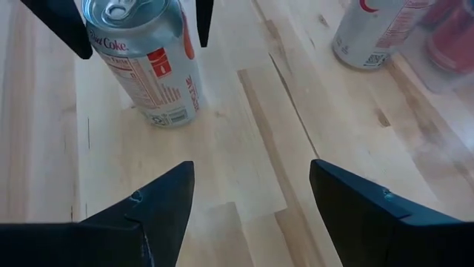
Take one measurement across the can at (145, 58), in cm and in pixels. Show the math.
True size ≈ 6.0 cm
Edges: (108, 67), (192, 49)
Size in the image = √((192 - 108)² + (67 - 49)²) = 86 px
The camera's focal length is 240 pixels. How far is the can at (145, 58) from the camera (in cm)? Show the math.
Depth = focal length × true size / size in the image = 240 × 6.0 / 86 = 16.7 cm
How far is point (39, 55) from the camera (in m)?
0.28
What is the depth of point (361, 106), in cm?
25.8
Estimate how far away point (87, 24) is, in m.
0.14
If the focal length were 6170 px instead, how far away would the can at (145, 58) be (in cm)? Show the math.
Depth = focal length × true size / size in the image = 6170 × 6.0 / 86 = 430.5 cm
